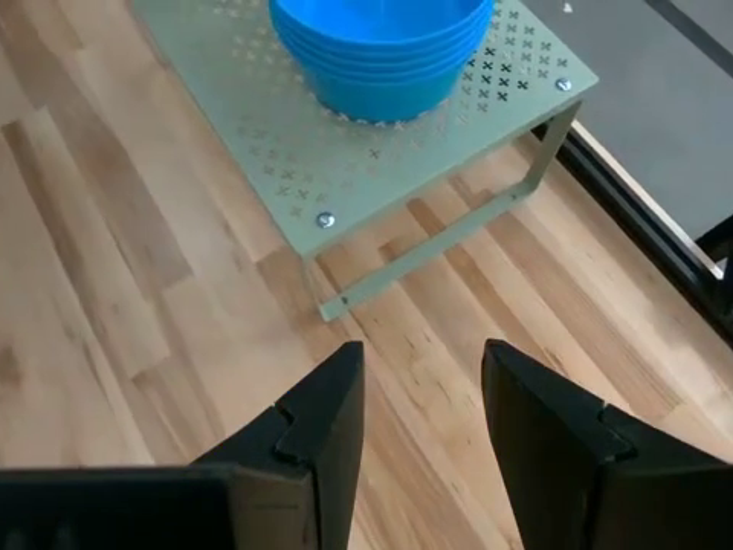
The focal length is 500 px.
**What depth would a depth sensor at the camera report for the spot at (596, 257)?**
407 mm.

**Tell me the depth offset from the spot at (608, 451) to the spot at (723, 216).**
The spot at (723, 216) is 1287 mm farther back.

**How far apart, point to point, are the spot at (382, 113) and the spot at (31, 126)?**
That's roughly 373 mm.

**I want to know how far the spot at (193, 210) is from the camera.**
Approximately 428 mm.

**closer one? the spot at (382, 113) / the spot at (31, 126)**
I'd say the spot at (382, 113).

**What distance is there between the spot at (723, 216) and the spot at (608, 451)?**
About 1622 mm, straight-line.

**Need depth of the spot at (573, 174) from the camera.**
Roughly 433 mm from the viewpoint.

**Checking: how far is the spot at (596, 257) from the spot at (573, 174)?**
Somewhere around 79 mm.

